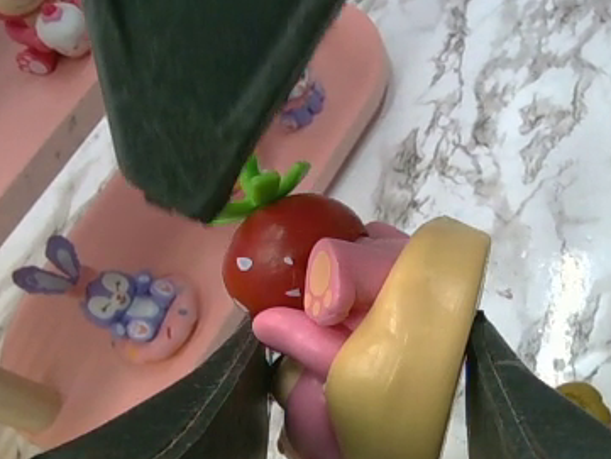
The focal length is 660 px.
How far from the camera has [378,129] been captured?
0.501m

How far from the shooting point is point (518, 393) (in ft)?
0.307

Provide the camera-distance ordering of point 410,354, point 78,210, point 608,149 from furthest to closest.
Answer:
point 78,210 → point 608,149 → point 410,354

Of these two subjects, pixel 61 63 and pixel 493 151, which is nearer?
pixel 61 63

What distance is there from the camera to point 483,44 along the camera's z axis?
0.499 metres

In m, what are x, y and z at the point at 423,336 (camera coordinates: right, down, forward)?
(0.020, 0.018, 0.110)

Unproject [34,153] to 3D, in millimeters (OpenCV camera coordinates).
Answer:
(-118, -33, 313)

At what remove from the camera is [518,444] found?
3.01 inches

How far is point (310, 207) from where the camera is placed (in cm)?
13.2

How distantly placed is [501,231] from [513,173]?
0.145ft

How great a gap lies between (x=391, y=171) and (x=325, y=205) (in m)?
0.347

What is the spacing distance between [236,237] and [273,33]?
0.184ft

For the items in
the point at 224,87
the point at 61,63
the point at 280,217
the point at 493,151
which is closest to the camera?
the point at 224,87

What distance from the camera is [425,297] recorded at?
0.111 metres

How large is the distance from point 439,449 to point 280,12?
77 mm

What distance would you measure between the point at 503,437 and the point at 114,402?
391 mm

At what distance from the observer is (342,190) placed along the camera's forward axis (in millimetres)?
485

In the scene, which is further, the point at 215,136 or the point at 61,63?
the point at 61,63

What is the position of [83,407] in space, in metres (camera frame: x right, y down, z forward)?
(-0.141, 0.115, 0.445)

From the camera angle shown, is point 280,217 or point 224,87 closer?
point 224,87

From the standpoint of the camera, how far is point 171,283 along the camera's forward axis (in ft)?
1.424

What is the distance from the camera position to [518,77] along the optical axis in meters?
0.467
